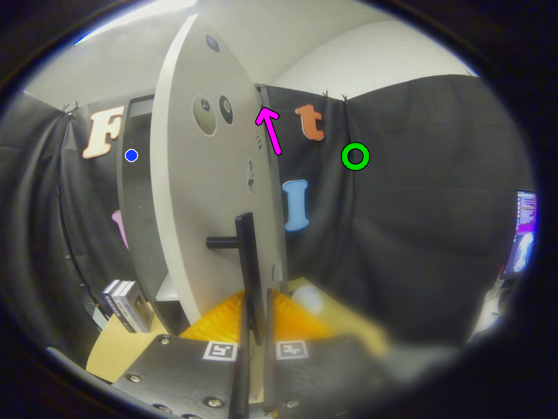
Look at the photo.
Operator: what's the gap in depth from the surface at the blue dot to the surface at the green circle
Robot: Approx. 0.801 m.
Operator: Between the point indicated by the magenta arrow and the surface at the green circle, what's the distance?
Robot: Approx. 0.927 m.
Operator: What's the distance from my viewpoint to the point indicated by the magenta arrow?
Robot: Approx. 0.444 m.
